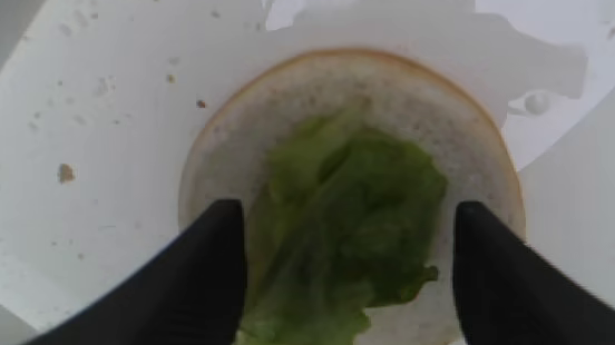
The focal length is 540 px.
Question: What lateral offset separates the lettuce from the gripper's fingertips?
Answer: Around 0.2 centimeters to the left.

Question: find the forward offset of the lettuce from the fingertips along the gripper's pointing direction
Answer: 0.9 centimeters in the pointing direction.

